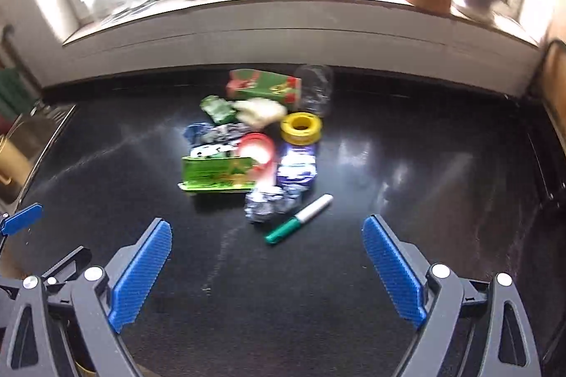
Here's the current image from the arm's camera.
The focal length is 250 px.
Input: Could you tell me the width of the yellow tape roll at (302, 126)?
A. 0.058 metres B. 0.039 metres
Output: A. 0.058 metres
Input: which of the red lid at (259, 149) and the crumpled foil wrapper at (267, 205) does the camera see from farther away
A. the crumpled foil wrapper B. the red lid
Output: B. the red lid
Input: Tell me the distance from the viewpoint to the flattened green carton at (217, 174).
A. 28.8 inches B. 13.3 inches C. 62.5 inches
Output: B. 13.3 inches
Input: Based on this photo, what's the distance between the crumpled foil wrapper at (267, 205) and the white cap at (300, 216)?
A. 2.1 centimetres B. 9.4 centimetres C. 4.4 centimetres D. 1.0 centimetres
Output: C. 4.4 centimetres
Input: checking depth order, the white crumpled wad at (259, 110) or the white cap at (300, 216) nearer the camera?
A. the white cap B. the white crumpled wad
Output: A. the white cap
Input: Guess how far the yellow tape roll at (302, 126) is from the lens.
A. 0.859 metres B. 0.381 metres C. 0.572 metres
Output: B. 0.381 metres
